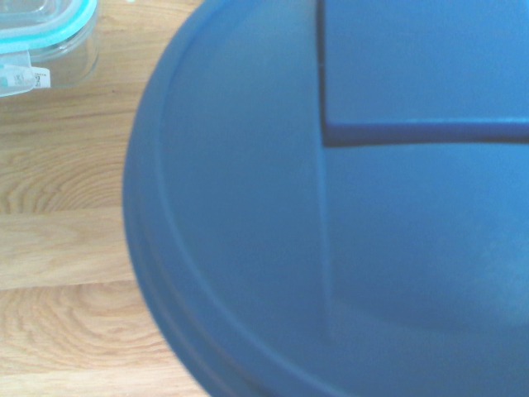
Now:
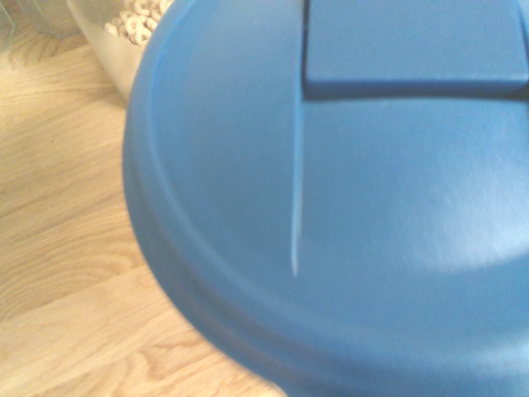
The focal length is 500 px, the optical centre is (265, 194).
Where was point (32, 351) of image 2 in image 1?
[106, 244]
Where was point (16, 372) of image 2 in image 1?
[87, 258]
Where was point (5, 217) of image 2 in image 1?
[112, 116]
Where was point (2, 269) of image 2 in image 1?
[98, 162]
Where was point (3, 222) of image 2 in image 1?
[109, 120]
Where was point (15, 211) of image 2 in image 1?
[122, 112]
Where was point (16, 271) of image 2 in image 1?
[109, 168]
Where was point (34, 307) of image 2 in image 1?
[117, 205]
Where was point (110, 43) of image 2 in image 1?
out of view
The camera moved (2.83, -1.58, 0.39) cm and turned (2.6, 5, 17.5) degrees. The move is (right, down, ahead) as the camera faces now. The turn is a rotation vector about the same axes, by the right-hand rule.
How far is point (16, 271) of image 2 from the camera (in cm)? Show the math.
Match in image 1: (109, 168)
Lens distortion: small
With the camera's turn undone = (109, 168) rotated by (-2.6, -5, -17.5) degrees = (63, 246)
Shift in x = 63 - 16 = 47 px
Pixels from centre = 63 - 265 = -202 px
Depth = (focal length × move right - pixels from centre × move ahead) / shift = (500 × 2.83 - (-202) × 0.39) / 47 = (1415 - (-78.78)) / 47 = 1493.78 / 47 = 31.8 cm
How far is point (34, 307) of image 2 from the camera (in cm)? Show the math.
Match in image 1: (117, 205)
Lens distortion: small
With the camera's turn undone = (117, 205) rotated by (-2.6, -5, -17.5) degrees = (82, 280)
Shift in x = 82 - 34 = 48 px
Pixels from centre = 82 - 265 = -183 px
Depth = (focal length × move right - pixels from centre × move ahead) / shift = (500 × 2.83 - (-183) × 0.39) / 48 = (1415 - (-71.37)) / 48 = 1486.37 / 48 = 31.0 cm
